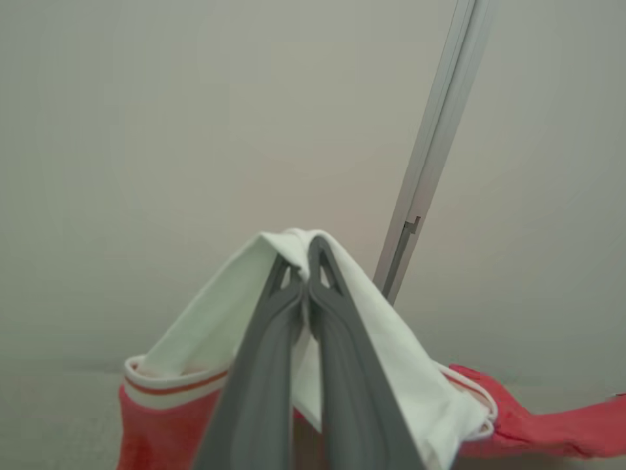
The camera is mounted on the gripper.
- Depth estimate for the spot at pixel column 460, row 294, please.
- Estimated at 68.2 cm.
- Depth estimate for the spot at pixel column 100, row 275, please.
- Estimated at 56.3 cm.
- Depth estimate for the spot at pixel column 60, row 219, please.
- Estimated at 52.0 cm.
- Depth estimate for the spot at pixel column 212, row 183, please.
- Estimated at 52.7 cm.
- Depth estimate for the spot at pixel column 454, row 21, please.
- Estimated at 47.8 cm.
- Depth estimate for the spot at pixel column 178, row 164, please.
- Estimated at 51.0 cm.
